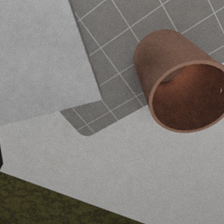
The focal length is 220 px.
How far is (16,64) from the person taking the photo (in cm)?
27.7

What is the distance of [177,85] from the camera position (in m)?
0.298

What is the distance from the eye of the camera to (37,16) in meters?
0.247

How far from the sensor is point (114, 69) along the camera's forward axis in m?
0.310

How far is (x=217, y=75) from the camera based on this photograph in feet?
0.747

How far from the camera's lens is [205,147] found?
15.47 inches

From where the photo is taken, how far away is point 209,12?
27.6cm

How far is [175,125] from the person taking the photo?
0.763 ft

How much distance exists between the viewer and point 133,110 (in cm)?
34.7
